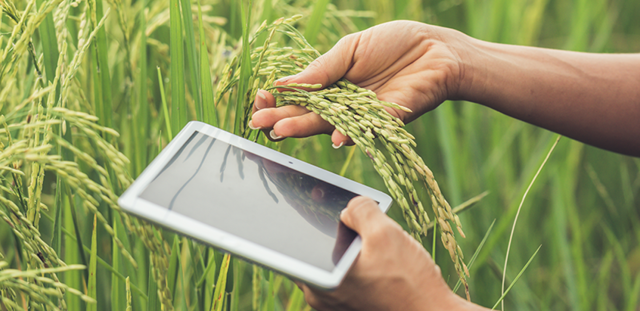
I want to know how far the tablet at (252, 204) is from the camera. A rough figure will do. Reply in plain English. Answer: Along the camera's viewing axis, the tablet at (252, 204) is 51 centimetres out.
